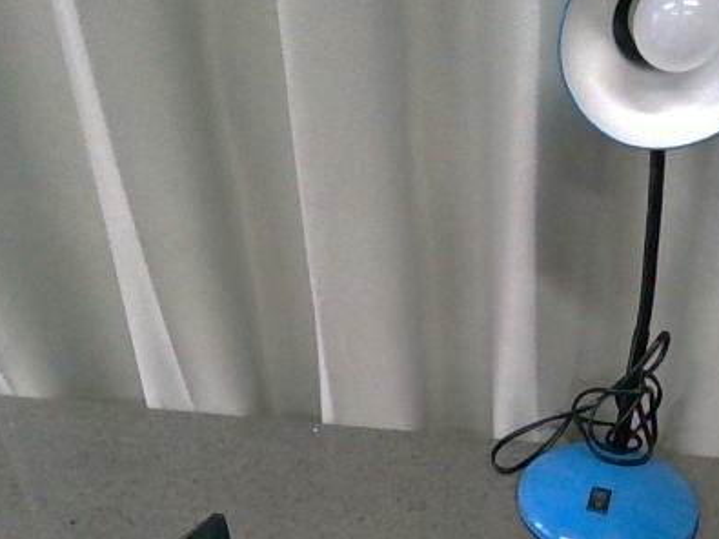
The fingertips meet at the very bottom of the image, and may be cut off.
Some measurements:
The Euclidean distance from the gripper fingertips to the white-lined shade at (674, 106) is 36.1 centimeters.
